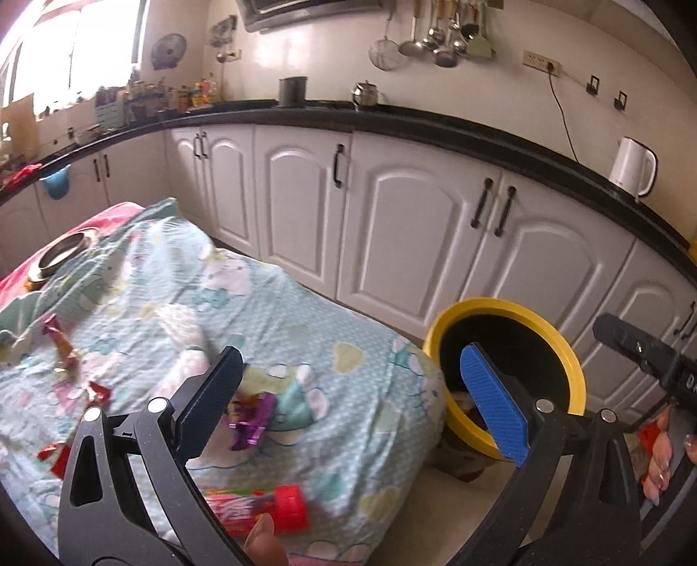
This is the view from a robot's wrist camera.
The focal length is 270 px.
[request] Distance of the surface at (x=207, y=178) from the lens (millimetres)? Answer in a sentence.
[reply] That's 1081 millimeters.
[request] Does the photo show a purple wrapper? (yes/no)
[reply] Yes
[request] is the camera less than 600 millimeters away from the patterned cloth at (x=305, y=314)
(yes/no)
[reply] Yes
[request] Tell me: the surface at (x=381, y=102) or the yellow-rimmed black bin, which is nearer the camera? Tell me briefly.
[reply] Closer: the yellow-rimmed black bin
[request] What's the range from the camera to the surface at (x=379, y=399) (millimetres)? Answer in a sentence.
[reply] I'd say 207 millimeters.
